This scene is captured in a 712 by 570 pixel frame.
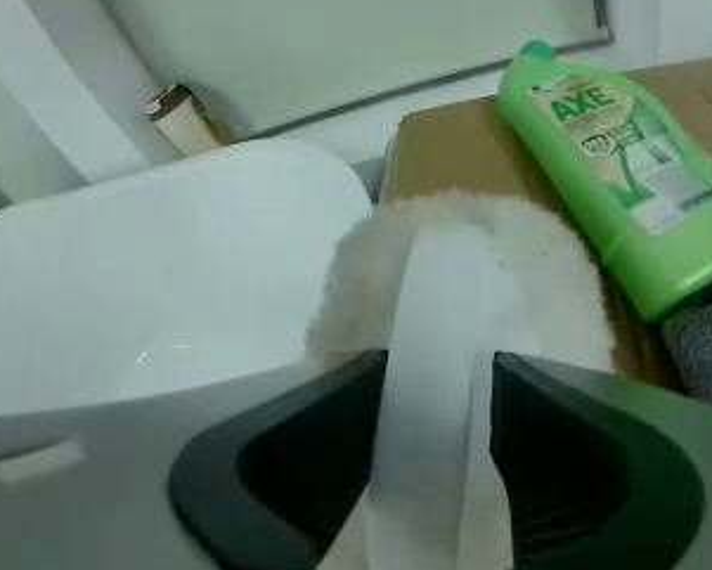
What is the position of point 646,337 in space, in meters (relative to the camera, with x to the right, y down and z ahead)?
(0.134, 0.033, 0.139)

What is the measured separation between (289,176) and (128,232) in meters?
0.442

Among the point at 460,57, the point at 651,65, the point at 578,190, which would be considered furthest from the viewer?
the point at 460,57

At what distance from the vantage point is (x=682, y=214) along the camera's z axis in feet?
0.381

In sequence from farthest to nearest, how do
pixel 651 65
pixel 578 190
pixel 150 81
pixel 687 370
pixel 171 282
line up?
pixel 171 282
pixel 150 81
pixel 651 65
pixel 578 190
pixel 687 370

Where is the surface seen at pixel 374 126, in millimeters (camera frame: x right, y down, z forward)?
(24, -253, 540)

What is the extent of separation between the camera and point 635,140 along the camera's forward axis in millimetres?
140

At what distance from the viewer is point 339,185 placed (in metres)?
0.373

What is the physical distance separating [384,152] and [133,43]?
0.519m

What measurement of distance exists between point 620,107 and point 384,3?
0.434 m

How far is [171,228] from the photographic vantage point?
0.649 metres

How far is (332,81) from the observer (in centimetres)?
55.6

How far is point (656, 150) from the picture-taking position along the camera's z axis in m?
0.133

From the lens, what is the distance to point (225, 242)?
2.043 ft

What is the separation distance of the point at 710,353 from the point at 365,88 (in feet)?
1.986

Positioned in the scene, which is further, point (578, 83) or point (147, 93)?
point (147, 93)

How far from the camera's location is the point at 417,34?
459 millimetres

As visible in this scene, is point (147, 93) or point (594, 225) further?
point (147, 93)

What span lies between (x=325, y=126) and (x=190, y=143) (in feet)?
0.855

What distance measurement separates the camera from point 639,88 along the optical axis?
0.151 m

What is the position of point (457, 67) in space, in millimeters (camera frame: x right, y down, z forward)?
(158, -354, 495)

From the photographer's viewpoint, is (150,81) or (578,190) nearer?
(578,190)

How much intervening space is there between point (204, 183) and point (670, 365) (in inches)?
23.82
